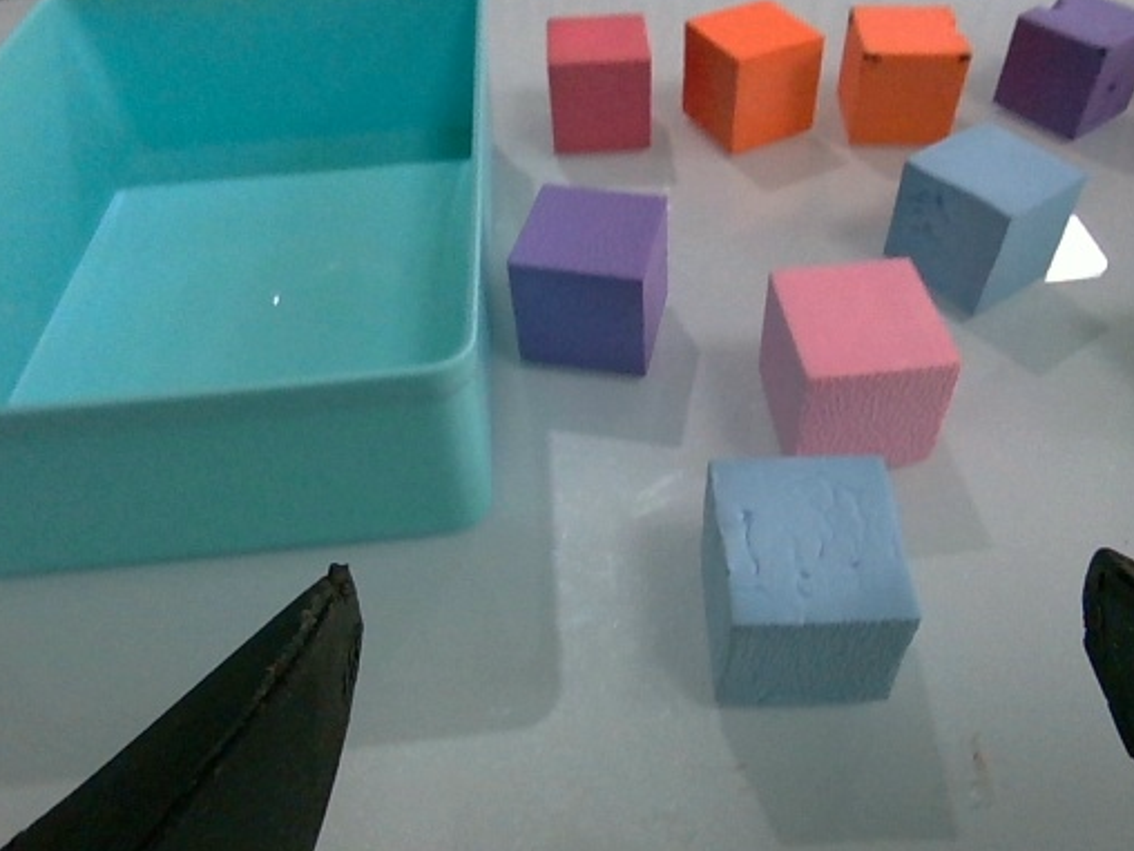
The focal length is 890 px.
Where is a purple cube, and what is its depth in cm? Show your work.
Location: (588, 253)
Opposite edges: (578, 366), (595, 190)
Size in the image = √((595 - 578)² + (366 - 190)²) = 177 px
True size ≈ 7.9 cm
Distance from the camera = focal length × true size / size in the image = 890 × 7.9 / 177 = 39.7 cm
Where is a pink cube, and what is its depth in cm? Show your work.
Location: (599, 56)
Opposite edges: (597, 17), (603, 151)
Size in the image = √((603 - 597)² + (151 - 17)²) = 134 px
True size ≈ 7.7 cm
Distance from the camera = focal length × true size / size in the image = 890 × 7.7 / 134 = 51.1 cm
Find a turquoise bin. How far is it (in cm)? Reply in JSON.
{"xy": [197, 327], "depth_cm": 44.2}
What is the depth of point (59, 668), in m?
0.32
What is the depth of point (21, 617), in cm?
33.5
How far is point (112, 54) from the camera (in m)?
0.51
